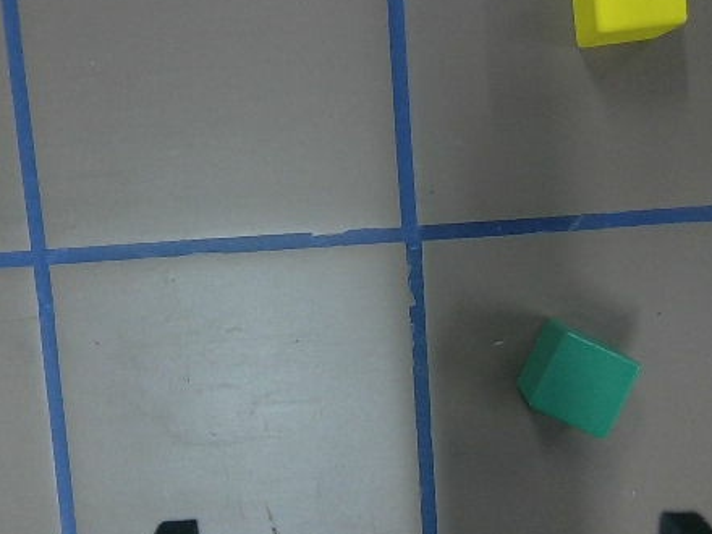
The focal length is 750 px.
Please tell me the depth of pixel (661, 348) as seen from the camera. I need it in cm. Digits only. 47.8
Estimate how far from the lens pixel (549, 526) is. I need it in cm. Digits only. 49.3
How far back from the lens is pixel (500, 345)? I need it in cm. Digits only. 48.1
